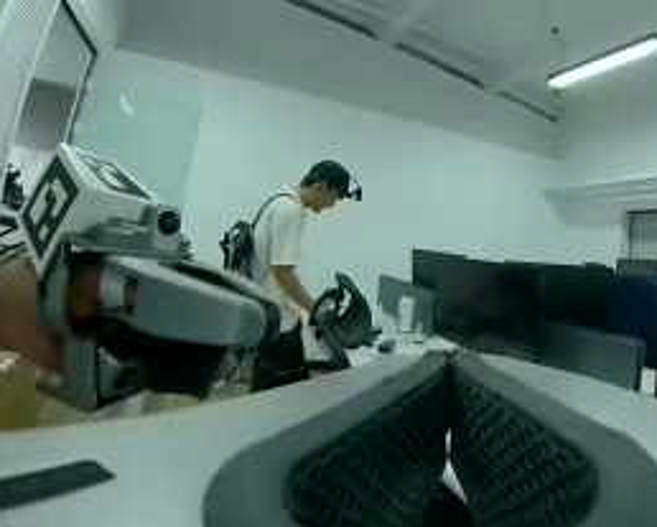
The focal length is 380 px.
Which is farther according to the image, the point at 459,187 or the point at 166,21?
the point at 459,187

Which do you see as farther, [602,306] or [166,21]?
[166,21]

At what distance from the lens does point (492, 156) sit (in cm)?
416.1

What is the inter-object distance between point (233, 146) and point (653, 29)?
13.335ft

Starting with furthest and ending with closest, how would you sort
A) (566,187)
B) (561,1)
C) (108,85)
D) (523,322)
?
1. (566,187)
2. (108,85)
3. (561,1)
4. (523,322)

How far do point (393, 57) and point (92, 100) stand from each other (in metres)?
2.962

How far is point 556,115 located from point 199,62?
4446mm

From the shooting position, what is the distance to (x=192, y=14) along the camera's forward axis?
3207 millimetres

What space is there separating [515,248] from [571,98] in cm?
224.3

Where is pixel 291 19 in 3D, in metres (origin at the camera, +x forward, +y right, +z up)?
(3.473, -0.501, 2.396)

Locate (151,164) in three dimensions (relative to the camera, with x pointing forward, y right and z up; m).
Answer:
(3.250, -1.523, 0.764)

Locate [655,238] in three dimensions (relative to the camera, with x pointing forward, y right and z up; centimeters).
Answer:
(336.2, 361.6, 8.9)

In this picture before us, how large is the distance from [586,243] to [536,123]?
175.4cm

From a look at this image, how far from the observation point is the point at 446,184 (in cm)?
403.5

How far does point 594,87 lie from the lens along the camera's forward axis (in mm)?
3641

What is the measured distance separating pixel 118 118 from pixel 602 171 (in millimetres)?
5112

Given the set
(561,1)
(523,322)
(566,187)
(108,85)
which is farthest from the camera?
(566,187)

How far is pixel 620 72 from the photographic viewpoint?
312.3 centimetres

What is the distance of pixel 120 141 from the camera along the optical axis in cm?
316.2

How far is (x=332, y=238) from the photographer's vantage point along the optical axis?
375.7 cm

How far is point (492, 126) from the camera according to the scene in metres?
4.140

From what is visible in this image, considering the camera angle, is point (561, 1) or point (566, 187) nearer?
point (561, 1)

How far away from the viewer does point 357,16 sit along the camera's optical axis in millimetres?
3493
